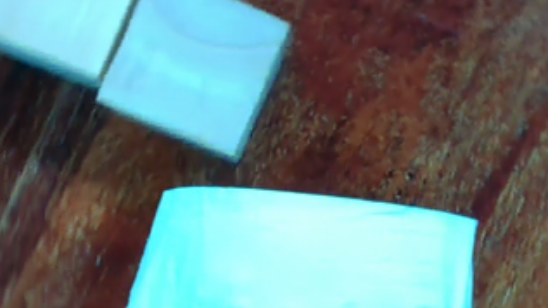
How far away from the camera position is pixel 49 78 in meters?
0.371

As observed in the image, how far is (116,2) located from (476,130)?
17.6 centimetres

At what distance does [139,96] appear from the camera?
0.309 meters

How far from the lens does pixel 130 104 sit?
1.013ft

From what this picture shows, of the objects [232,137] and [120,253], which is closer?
[232,137]

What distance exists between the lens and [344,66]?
373 millimetres

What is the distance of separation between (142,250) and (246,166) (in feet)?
0.202

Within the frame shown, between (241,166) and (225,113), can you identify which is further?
(241,166)

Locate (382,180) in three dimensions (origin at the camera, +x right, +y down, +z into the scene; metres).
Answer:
(0.052, 0.013, 0.370)

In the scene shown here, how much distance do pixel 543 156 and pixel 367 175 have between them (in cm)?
8.6

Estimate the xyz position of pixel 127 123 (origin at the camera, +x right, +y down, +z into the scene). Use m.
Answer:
(-0.069, -0.014, 0.370)

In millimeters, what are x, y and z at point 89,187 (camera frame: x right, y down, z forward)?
(-86, 16, 367)

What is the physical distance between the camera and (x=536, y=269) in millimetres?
368

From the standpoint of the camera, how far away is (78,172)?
1.206 ft

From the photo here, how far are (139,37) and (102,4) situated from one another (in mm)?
19

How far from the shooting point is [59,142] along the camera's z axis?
368 mm

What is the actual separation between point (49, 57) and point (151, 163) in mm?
77

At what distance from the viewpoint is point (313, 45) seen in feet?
1.226

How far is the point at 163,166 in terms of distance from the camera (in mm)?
369

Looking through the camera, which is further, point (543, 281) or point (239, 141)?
point (543, 281)

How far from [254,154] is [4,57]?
124mm
